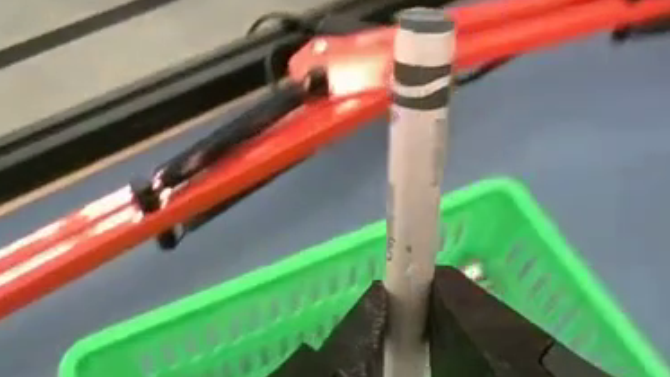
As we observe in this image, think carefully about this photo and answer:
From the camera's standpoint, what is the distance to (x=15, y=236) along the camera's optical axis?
0.25 meters

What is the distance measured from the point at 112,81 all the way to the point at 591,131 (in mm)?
1434

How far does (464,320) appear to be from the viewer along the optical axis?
0.258 ft

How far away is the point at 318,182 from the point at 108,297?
0.10 meters

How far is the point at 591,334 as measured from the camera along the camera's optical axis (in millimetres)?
176

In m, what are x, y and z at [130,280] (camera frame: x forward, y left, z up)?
(0.237, 0.084, -0.038)

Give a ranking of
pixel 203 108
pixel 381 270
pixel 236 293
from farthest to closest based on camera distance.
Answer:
pixel 203 108, pixel 381 270, pixel 236 293

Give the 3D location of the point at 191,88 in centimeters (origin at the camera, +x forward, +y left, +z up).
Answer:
(27.7, 6.8, 4.7)

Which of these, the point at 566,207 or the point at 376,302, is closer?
the point at 376,302

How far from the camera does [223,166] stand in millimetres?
206

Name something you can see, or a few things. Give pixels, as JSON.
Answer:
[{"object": "pale grey-green crayon", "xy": [408, 205]}]

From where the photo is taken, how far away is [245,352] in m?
0.20

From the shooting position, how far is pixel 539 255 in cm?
18.9

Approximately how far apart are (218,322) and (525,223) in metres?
0.10

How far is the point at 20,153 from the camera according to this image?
25.3cm

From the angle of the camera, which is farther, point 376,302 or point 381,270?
point 381,270

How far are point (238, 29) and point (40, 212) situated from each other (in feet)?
4.84

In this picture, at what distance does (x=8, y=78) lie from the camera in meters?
1.51
